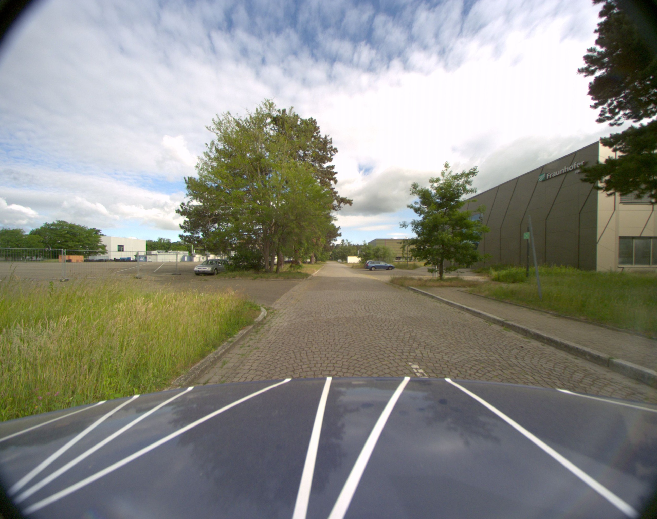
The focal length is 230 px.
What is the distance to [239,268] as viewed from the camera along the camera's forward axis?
1983 centimetres

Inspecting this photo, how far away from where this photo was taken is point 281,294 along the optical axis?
11.3 meters

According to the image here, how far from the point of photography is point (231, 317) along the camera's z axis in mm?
5564

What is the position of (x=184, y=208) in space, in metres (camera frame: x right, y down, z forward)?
(-14.38, -5.34, 22.90)

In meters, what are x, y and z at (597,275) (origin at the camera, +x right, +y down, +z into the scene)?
(17.50, 0.85, 15.05)

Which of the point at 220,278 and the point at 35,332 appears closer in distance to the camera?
the point at 35,332

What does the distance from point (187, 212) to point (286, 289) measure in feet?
56.7

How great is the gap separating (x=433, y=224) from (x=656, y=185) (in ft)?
24.1

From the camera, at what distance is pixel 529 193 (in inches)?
883

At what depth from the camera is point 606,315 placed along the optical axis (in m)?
5.04

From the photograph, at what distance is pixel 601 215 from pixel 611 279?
7423 millimetres

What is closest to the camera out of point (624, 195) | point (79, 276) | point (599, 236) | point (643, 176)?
point (643, 176)

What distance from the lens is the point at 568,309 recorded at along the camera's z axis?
648cm

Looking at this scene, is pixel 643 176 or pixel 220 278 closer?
pixel 643 176

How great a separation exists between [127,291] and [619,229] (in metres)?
28.1

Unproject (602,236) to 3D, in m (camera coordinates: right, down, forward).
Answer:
(19.70, -1.84, 16.66)

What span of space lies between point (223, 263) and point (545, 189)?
30.9 metres

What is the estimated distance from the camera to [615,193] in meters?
8.01

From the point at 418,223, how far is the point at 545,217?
15.4m

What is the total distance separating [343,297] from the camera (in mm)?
10120

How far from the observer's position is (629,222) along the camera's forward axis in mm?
16707

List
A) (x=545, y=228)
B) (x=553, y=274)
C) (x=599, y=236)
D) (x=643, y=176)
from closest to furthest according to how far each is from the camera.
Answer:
(x=643, y=176), (x=553, y=274), (x=599, y=236), (x=545, y=228)

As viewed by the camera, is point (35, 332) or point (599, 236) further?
point (599, 236)
